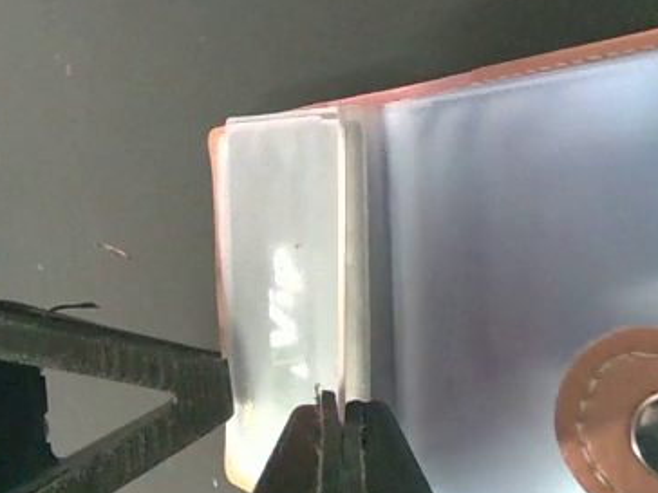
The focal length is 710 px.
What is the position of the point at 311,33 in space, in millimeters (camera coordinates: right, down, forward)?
(-4, -53, 174)

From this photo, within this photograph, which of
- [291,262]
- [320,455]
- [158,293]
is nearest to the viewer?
[320,455]

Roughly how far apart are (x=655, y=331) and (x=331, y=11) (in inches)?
4.50

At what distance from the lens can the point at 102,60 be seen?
0.981 feet

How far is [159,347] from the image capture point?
177mm

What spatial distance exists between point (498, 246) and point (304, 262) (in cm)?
4.7

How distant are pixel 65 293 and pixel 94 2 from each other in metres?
0.143

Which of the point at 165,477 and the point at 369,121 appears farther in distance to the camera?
the point at 165,477

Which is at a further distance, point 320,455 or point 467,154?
point 467,154

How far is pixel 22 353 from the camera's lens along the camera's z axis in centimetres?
16.4

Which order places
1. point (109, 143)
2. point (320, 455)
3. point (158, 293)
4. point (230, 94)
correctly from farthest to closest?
point (109, 143)
point (158, 293)
point (230, 94)
point (320, 455)

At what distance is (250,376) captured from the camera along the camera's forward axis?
0.173m

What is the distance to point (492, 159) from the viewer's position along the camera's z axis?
0.117 meters

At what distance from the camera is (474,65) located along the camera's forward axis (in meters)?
0.133

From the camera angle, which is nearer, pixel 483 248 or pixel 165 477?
pixel 483 248

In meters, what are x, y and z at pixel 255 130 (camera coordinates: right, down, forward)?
(-0.016, -0.026, 0.155)

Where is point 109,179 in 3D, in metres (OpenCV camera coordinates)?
(-0.093, -0.028, 0.296)

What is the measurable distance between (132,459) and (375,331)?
0.246 ft

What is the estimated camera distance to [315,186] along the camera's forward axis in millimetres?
142

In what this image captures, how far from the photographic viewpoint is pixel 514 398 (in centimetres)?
11.1

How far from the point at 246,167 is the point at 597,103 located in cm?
8.1

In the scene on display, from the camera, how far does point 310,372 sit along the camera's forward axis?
15.0cm
